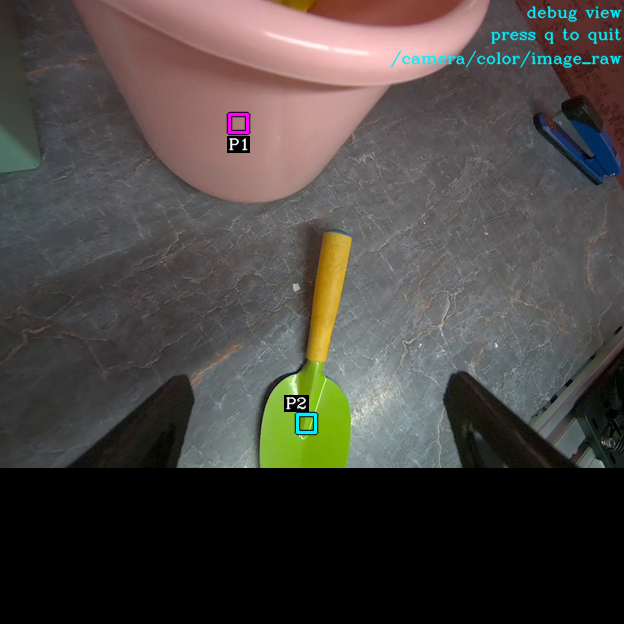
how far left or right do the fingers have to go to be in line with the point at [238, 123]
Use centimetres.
left 3.8
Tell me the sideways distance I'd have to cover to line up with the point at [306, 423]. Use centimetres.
left 1.0
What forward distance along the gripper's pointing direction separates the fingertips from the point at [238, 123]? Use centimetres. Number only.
7.2
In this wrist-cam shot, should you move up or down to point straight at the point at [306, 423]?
down
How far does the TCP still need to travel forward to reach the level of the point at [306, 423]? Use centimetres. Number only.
6.3
